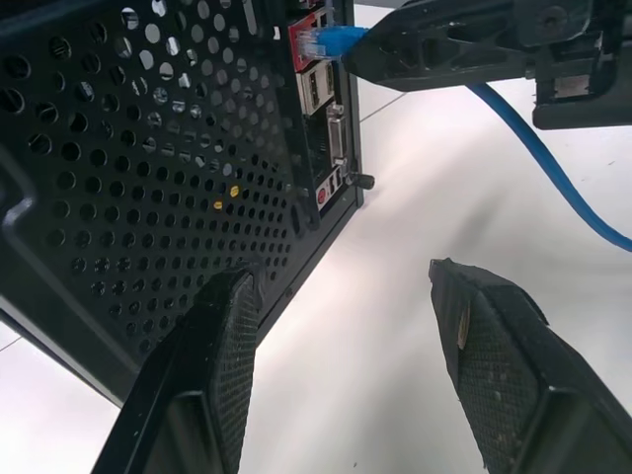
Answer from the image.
Measured in 3D, the distance from the surface at (76, 51) to the surface at (332, 235) is 7.0in.
Of the surface at (76, 51) and the surface at (160, 269), the more remote from the camera is the surface at (160, 269).
The surface at (508, 448) sits 2.6in from the camera.
In the depth comparison of the surface at (574, 88) and the surface at (367, 31), the closer one is the surface at (574, 88).
The surface at (308, 95) sits 7.2in from the camera.
The distance separating the surface at (367, 31) and the surface at (308, 95) is roughly 1.7in.
Looking through the camera, the surface at (332, 235) is about 9.8in away.
